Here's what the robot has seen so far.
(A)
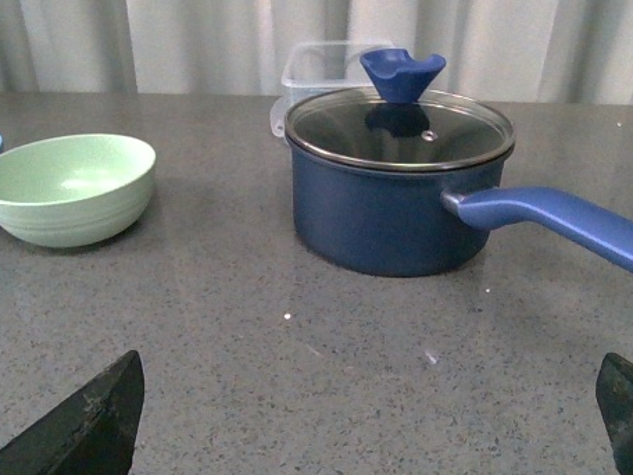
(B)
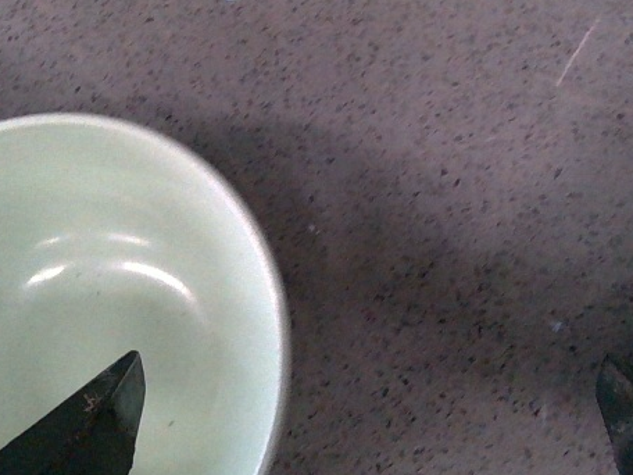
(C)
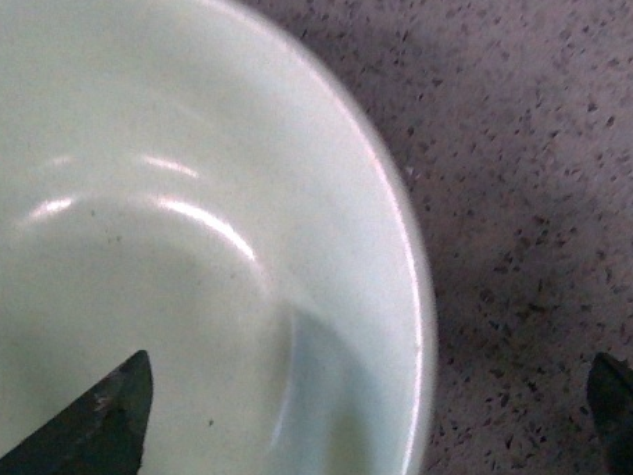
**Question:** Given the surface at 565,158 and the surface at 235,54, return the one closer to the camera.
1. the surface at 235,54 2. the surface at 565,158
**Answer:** 1

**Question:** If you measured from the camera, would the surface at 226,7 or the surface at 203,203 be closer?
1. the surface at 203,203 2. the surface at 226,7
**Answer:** 2

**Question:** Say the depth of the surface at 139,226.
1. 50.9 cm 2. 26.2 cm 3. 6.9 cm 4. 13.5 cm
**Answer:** 4

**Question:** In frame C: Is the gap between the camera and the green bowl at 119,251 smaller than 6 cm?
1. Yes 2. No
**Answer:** 2

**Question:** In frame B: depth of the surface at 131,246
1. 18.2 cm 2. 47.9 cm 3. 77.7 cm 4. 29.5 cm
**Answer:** 1

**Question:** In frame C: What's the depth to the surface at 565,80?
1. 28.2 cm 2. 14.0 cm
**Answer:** 2

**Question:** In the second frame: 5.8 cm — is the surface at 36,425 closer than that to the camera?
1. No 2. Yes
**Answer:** 1

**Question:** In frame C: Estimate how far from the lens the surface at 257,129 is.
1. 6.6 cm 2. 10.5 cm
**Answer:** 2

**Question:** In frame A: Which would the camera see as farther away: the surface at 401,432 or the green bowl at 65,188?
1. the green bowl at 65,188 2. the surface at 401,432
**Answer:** 1

